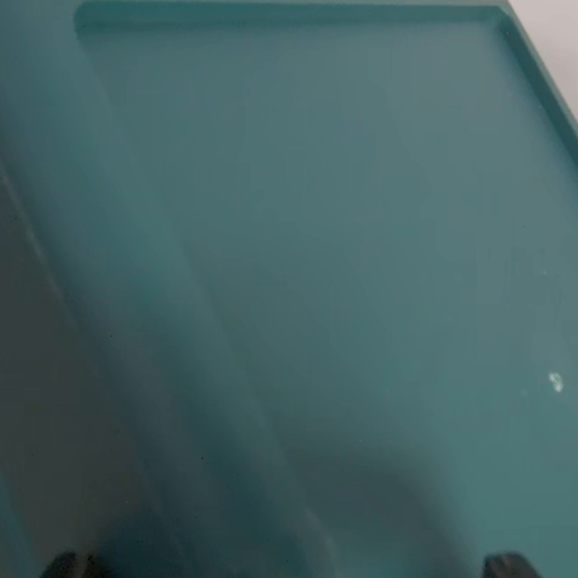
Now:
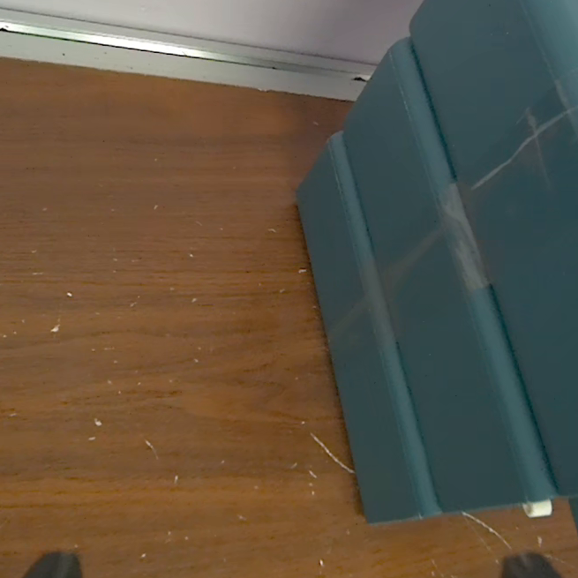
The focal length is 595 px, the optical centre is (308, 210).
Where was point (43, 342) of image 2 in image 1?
out of view
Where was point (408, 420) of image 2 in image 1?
out of view
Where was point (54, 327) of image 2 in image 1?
out of view
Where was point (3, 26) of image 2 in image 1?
out of view
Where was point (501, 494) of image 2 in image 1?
out of view
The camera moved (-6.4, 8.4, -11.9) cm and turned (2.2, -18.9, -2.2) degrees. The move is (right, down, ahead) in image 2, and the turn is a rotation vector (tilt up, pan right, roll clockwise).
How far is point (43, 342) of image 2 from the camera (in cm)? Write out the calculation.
Match in image 1: out of view, so can't triangulate
Depth ≈ 31.7 cm
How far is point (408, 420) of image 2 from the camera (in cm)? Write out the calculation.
Match in image 1: out of view, so can't triangulate
Depth ≈ 29.2 cm
